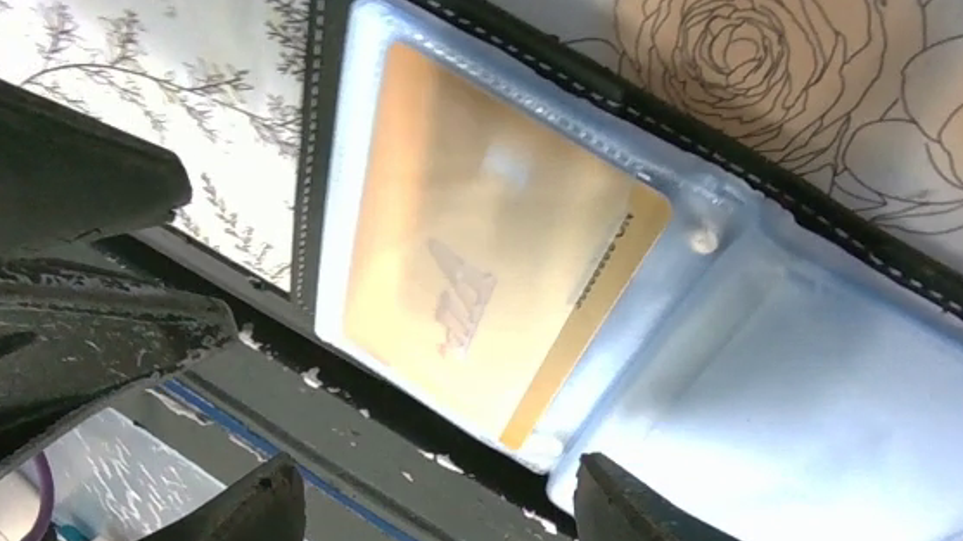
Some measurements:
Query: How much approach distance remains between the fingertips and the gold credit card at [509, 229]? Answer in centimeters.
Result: That'd be 2.7 cm.
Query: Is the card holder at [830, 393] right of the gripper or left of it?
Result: The card holder at [830, 393]? right.
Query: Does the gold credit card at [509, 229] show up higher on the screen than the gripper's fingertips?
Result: Yes.
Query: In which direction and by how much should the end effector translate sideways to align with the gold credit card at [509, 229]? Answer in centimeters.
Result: Just about 1.3 cm to the right.
